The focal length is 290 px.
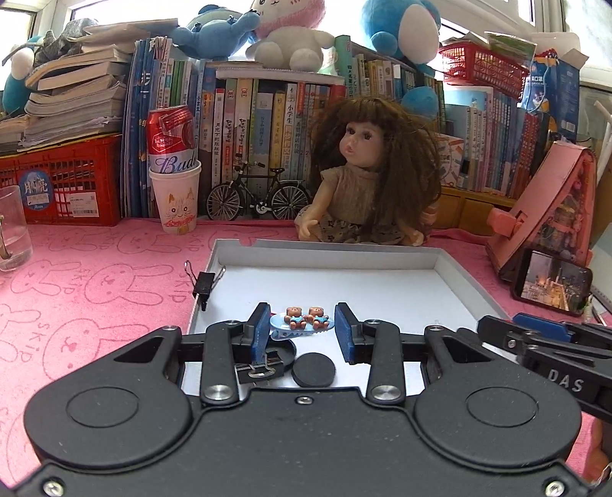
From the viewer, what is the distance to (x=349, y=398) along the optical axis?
58mm

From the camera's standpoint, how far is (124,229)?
0.386 metres

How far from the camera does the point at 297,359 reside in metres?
0.209

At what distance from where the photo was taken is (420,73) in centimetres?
44.4

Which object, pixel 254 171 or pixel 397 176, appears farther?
pixel 254 171

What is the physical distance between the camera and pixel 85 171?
0.353 meters

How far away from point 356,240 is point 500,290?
0.239m

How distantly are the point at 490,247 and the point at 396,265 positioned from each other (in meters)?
0.216

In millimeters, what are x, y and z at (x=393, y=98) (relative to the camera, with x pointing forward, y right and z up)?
(468, 167, 267)

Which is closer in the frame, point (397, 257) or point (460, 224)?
point (397, 257)

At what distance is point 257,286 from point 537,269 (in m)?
0.400

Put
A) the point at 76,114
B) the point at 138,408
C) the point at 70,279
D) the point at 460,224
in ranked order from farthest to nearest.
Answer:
the point at 460,224 → the point at 76,114 → the point at 70,279 → the point at 138,408

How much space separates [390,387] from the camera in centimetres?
6.1

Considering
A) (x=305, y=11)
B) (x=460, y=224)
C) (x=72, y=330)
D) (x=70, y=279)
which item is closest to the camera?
(x=72, y=330)

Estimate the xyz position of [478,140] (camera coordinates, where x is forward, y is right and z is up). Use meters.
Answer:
(0.473, 0.350, 0.203)

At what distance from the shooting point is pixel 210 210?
1.497 ft

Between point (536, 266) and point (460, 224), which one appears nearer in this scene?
point (536, 266)

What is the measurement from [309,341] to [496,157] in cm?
58.1

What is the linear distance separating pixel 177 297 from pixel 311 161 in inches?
11.42

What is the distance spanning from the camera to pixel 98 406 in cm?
4.4

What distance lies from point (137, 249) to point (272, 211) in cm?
22.2

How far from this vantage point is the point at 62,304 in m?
0.217

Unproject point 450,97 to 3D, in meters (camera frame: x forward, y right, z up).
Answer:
(0.528, 0.331, 0.326)
